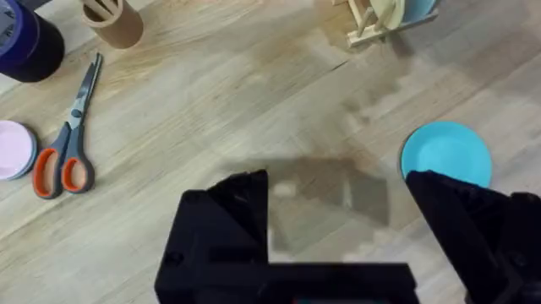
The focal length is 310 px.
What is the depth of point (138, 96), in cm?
43.2
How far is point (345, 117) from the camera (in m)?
0.419
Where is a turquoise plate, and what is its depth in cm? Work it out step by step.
Position in the image: (445, 152)
Edge pixels: (401, 147), (490, 156)
Apparent span = √((490 − 401)² + (156 − 147)²) = 89 px
Physical span ≈ 11.4 cm
Depth = focal length × physical span ÷ apparent span = 310 × 11.4 ÷ 89 = 39.7 cm
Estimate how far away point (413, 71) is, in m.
0.424
